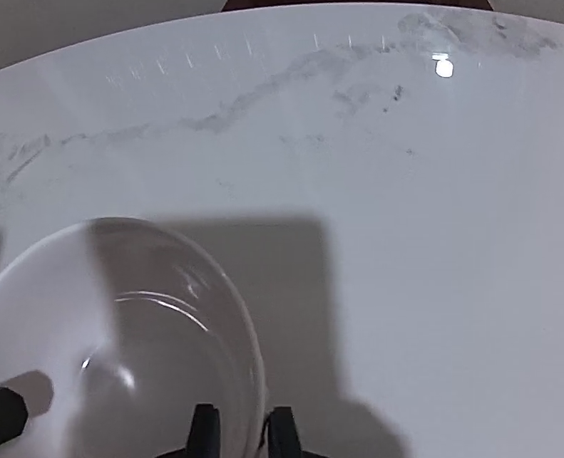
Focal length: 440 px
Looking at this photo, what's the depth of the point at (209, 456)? It's about 88 mm away.
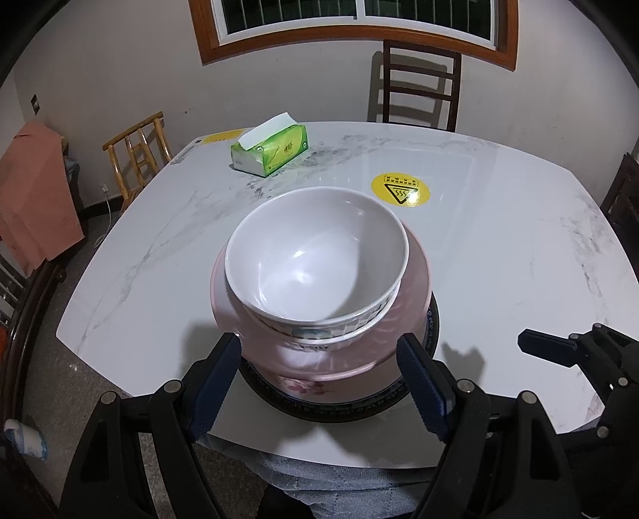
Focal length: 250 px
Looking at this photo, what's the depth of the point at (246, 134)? It's about 387 mm away.
